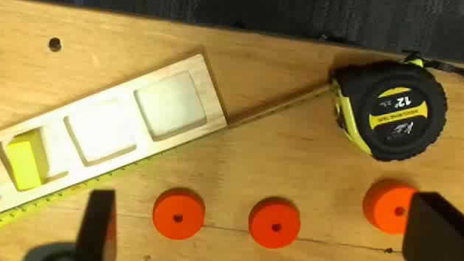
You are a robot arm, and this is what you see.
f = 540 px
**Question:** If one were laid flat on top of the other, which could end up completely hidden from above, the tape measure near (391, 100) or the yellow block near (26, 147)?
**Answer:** The yellow block.

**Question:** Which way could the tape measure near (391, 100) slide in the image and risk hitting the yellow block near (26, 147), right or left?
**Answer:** Left.

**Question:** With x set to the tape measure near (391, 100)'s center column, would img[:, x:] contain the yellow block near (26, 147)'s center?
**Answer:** No.

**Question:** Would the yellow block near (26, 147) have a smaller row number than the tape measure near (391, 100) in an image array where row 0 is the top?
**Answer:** No.

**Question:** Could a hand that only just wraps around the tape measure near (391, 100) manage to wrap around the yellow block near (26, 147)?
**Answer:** Yes.

